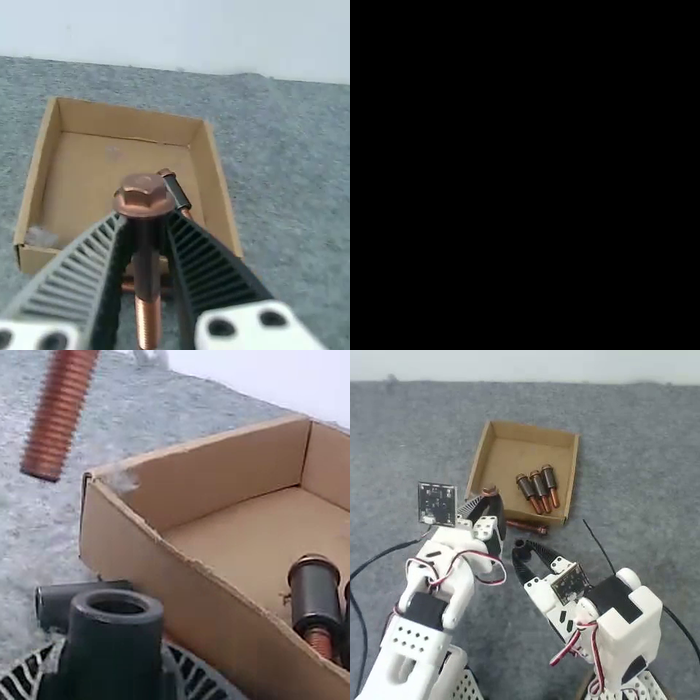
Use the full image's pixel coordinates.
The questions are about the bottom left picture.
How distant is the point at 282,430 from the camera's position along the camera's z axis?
12.16 inches

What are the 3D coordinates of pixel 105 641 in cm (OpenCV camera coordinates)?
(-1.3, 2.2, 10.8)

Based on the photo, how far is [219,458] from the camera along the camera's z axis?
28.7 centimetres

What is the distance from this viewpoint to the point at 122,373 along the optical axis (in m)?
0.479

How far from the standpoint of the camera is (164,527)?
0.281 metres

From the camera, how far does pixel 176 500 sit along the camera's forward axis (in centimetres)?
27.9

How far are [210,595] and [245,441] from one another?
12.0 centimetres

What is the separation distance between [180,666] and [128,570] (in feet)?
0.372

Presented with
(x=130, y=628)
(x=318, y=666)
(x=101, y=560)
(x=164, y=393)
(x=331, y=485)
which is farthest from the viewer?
(x=164, y=393)

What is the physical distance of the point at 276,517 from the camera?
0.309 meters

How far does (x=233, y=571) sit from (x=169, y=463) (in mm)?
56

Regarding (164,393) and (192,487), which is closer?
(192,487)

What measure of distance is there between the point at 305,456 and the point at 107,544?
14.8 cm

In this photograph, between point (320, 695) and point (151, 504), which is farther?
point (151, 504)

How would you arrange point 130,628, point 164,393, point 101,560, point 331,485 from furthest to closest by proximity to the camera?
point 164,393 → point 331,485 → point 101,560 → point 130,628

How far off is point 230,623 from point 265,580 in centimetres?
7.4

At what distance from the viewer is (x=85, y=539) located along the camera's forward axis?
9.43 inches

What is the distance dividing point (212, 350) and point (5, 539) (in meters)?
0.296

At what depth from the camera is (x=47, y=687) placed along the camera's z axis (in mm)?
109

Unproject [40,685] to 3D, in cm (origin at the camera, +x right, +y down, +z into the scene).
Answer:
(-2.5, 2.9, 10.6)

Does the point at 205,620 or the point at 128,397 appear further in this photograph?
the point at 128,397

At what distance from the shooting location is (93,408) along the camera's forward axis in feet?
1.347

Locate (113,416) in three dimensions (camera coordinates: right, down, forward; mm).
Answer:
(-43, -75, 403)
